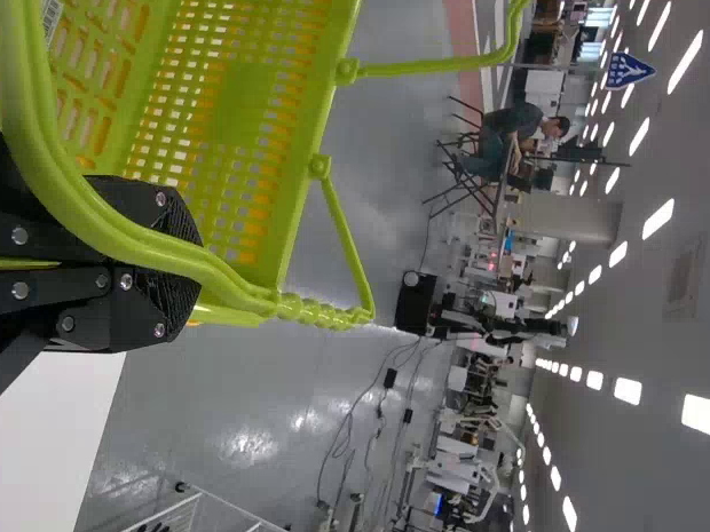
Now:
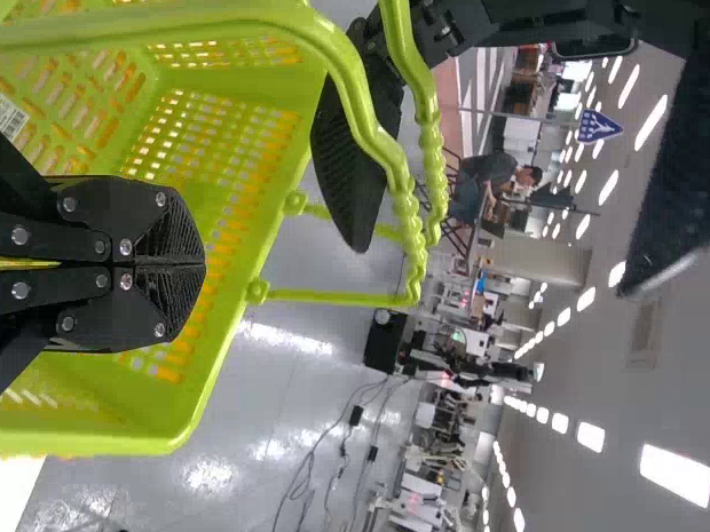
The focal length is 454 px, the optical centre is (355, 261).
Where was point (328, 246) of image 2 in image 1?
[354, 208]
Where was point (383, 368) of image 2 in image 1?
[414, 330]
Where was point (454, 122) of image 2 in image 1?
[473, 77]
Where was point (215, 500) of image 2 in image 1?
[262, 457]
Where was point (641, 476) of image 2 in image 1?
[682, 425]
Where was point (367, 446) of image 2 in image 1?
[401, 409]
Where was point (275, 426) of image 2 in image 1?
[314, 388]
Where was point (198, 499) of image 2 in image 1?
[246, 455]
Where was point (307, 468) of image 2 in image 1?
[346, 429]
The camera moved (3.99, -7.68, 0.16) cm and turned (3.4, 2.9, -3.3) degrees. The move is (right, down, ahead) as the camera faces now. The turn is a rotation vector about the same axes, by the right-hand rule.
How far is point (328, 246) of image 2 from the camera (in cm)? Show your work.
Match in image 1: (354, 208)
Lens distortion: small
Without the rotation = (354, 208) rotated by (-3.4, -2.9, 3.3) degrees = (333, 234)
Shift in y = 234 − 246 = -12 px
Pixels from centre = 234 − 261 = -27 px
Depth = (focal length × move down − pixels from centre × move ahead) ÷ shift = (454 × (-7.68) − (-27) × 0.16) ÷ (-12) = (-3486.72 − (-4.32)) ÷ (-12) = -3482.4 ÷ (-12) = 290.2 cm
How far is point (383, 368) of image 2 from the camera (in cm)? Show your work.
Match in image 1: (414, 330)
Lens distortion: small
Without the rotation = (414, 330) rotated by (-3.4, -2.9, 3.3) degrees = (386, 360)
Shift in y = 360 − 368 = -8 px, too small to triangulate
Depth ≈ 424.5 cm
